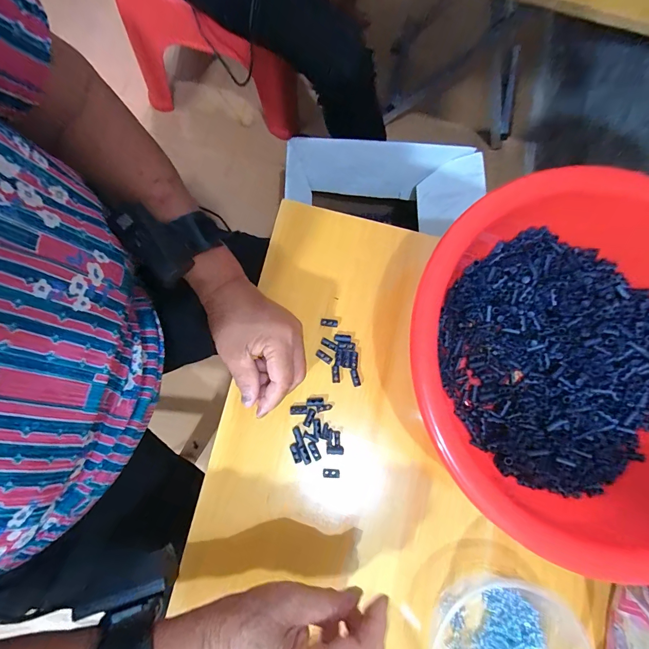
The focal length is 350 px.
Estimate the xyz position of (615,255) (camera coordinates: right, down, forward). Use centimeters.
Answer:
(31.4, -7.4, 37.4)

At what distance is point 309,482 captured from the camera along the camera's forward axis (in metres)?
0.354

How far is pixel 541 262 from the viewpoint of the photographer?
0.375 meters

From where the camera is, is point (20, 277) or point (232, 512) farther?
point (232, 512)

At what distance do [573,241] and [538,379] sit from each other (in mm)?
153

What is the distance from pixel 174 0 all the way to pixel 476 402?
83.6 cm

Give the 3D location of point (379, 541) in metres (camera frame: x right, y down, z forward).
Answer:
(0.056, 0.220, 0.352)

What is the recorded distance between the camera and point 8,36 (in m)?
0.209

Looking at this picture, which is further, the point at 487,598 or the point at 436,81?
the point at 436,81

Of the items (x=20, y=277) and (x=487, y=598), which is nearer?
(x=20, y=277)

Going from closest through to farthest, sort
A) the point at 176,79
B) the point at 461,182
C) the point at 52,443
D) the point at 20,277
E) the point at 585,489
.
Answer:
the point at 20,277 → the point at 52,443 → the point at 585,489 → the point at 461,182 → the point at 176,79

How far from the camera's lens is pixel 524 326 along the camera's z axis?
0.380 meters

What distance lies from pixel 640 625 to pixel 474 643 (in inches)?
5.64

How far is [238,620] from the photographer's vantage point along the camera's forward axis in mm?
252

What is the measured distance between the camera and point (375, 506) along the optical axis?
35.9 cm

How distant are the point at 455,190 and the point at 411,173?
96mm

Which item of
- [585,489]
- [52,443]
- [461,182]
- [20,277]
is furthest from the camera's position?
[461,182]

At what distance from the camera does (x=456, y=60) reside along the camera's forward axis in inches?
35.70

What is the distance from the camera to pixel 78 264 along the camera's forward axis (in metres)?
0.237

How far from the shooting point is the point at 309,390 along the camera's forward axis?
373mm

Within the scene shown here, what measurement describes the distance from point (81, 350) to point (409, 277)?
31.0cm

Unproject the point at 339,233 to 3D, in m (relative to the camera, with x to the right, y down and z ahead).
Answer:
(0.017, -0.105, 0.402)

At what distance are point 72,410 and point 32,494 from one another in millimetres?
53
